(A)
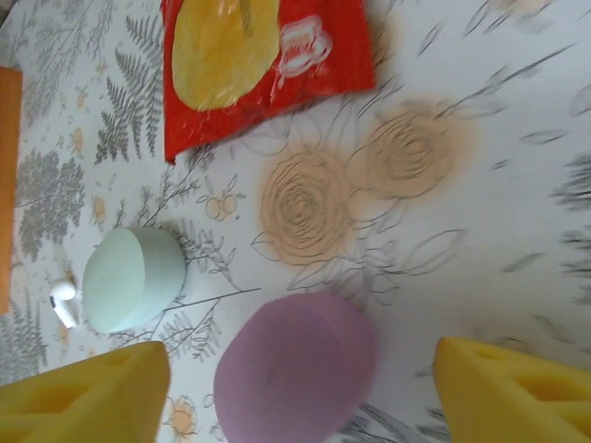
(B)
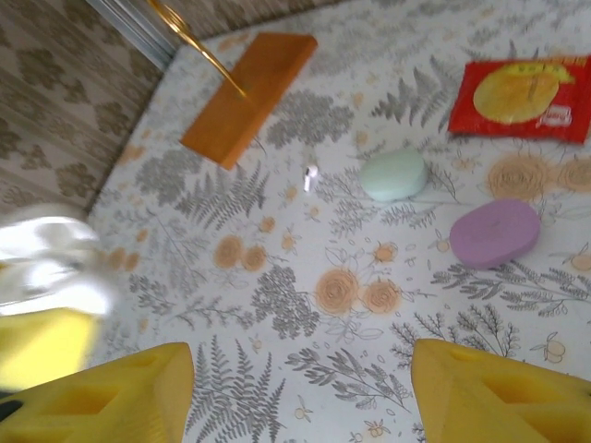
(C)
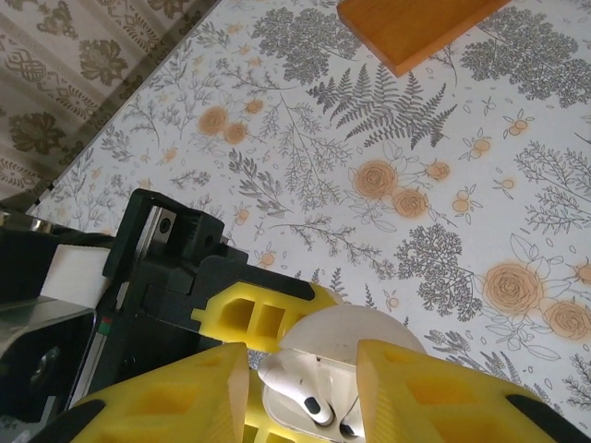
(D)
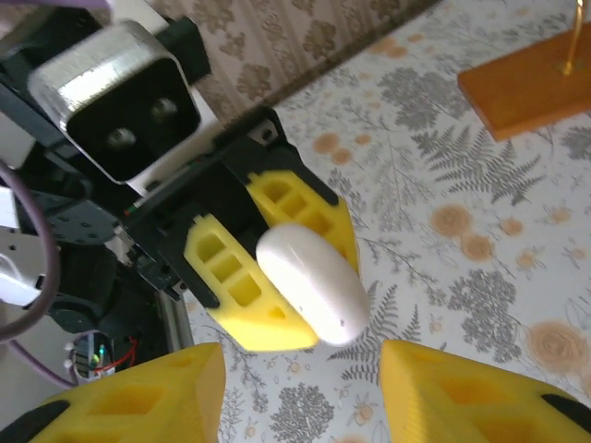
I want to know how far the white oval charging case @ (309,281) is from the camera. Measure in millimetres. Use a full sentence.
In this image, the depth of the white oval charging case @ (309,281) is roughly 118 millimetres.
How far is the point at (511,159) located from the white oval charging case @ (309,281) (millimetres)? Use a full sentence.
The white oval charging case @ (309,281) lies at a distance from the point at (511,159) of about 375 millimetres.
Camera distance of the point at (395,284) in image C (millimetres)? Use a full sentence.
The depth of the point at (395,284) in image C is 310 millimetres.
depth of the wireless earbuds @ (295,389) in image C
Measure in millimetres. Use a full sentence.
The estimated depth of the wireless earbuds @ (295,389) in image C from the camera is 102 millimetres.
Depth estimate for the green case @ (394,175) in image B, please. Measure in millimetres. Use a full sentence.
The scene depth at the green case @ (394,175) in image B is 313 millimetres.
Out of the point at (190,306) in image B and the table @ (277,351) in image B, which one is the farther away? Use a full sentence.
Of the point at (190,306) in image B and the table @ (277,351) in image B, the one with the larger depth is the point at (190,306) in image B.
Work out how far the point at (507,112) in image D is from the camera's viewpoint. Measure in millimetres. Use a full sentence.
The point at (507,112) in image D is at a depth of 414 millimetres.
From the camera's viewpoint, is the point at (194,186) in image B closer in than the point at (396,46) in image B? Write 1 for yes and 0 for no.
0
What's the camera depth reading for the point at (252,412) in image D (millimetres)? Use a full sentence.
As far as I can tell, the point at (252,412) in image D is 355 millimetres from the camera.
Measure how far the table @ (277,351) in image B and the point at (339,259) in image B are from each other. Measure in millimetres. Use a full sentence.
The distance of the table @ (277,351) in image B from the point at (339,259) in image B is about 100 millimetres.
